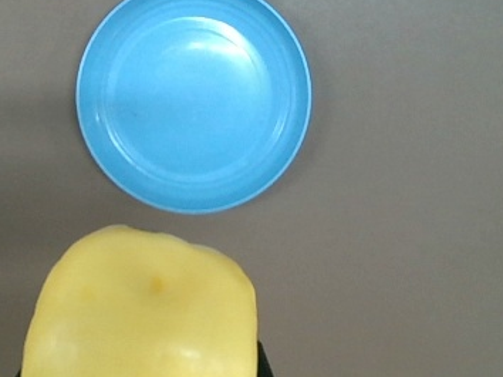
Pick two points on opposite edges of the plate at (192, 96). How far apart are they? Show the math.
True size ~ 19.7 cm
Opposite edges: (77, 96), (310, 96)
Size in the image = 310 - 77 = 233 px
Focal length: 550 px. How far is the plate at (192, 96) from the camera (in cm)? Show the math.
Depth = focal length * true size / size in the image = 550 * 19.7 / 233 = 46.5 cm
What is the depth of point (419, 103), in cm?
47.6
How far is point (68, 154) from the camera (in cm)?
49.9
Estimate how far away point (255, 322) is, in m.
0.136
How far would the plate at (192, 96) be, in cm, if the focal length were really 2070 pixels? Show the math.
Depth = focal length * true size / size in the image = 2070 * 19.7 / 233 = 175.0 cm
